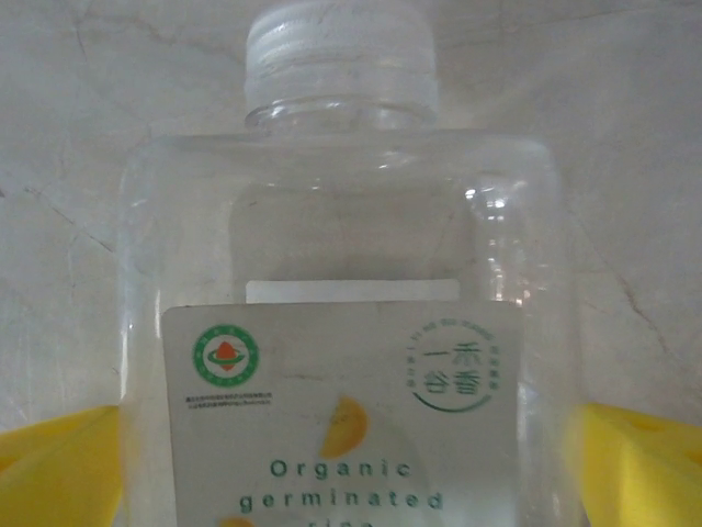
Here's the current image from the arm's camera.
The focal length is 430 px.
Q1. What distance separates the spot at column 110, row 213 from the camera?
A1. Roughly 0.124 m.

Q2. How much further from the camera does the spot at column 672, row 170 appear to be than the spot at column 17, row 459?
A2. The spot at column 672, row 170 is 0.050 m farther back.

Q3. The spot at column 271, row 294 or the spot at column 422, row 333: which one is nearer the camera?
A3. I'd say the spot at column 422, row 333.

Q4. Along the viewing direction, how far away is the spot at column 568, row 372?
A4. Roughly 0.124 m.

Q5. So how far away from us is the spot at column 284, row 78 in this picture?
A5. The depth is 0.119 m.

